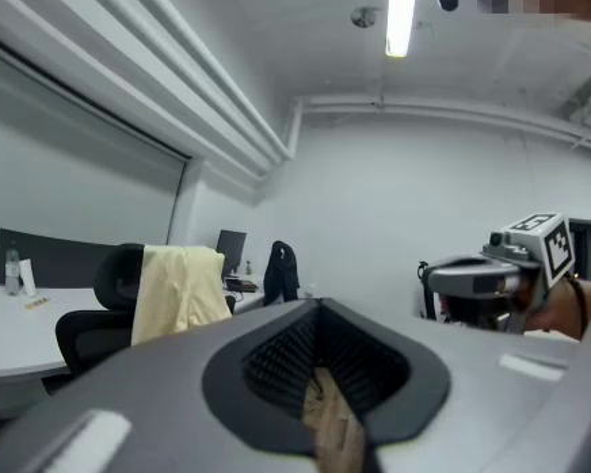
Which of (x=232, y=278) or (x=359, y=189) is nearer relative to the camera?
(x=232, y=278)

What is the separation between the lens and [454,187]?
1.85 m

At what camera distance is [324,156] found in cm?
232.3

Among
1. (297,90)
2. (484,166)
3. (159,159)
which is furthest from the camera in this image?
(297,90)

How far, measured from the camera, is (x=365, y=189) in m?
2.15

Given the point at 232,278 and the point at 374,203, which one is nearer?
the point at 232,278

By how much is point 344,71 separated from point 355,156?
1.04m

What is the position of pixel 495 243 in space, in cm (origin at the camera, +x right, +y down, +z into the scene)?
(26.2, 2.0, 20.3)

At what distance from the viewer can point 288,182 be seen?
2417mm

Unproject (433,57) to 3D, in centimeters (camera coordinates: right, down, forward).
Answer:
(142.5, -181.5, 134.6)

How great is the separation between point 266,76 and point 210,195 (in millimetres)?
1576

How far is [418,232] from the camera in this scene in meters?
1.95

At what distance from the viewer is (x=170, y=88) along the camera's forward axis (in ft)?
3.34

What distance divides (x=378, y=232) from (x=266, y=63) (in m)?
2.37

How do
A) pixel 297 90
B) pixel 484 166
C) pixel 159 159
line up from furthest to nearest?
1. pixel 297 90
2. pixel 484 166
3. pixel 159 159

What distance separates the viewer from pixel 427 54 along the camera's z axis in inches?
52.72

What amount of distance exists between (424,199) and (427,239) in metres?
0.43

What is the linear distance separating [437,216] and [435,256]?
43.6cm

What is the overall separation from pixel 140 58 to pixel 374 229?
2.41m

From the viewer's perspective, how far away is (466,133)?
1814 millimetres

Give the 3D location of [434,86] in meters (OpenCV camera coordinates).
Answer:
(1.670, -1.761, 1.718)

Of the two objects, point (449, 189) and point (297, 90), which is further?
point (297, 90)

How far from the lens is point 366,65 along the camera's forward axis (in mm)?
1691
